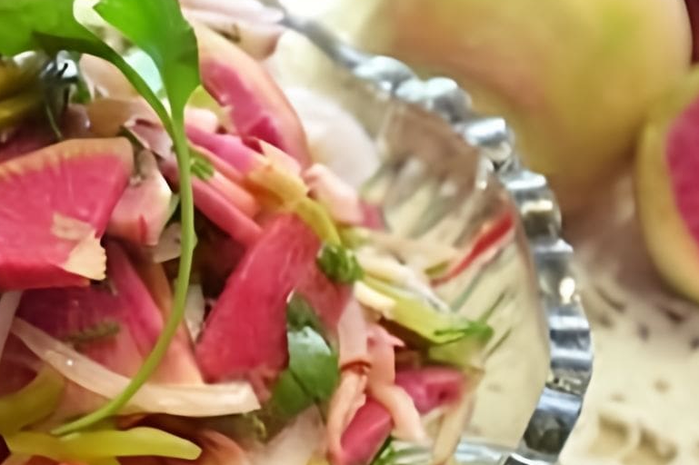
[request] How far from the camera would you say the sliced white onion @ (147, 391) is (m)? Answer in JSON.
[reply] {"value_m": 0.41}
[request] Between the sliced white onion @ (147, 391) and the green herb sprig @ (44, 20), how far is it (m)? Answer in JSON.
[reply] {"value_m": 0.07}
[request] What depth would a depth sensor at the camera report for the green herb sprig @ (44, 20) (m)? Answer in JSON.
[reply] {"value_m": 0.42}
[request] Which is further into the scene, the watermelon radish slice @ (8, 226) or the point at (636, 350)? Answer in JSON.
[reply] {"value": "point at (636, 350)"}
